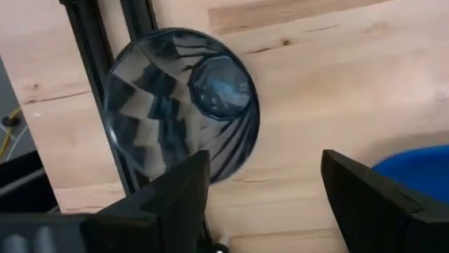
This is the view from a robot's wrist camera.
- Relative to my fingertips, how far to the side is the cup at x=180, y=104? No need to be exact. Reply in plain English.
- To line the gripper up with the cup at x=180, y=104, it needs to move 70 mm to the left.
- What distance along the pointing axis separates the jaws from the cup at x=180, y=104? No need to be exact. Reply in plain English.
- The forward distance from the fingertips along the tool axis to the cup at x=180, y=104 is 130 mm.
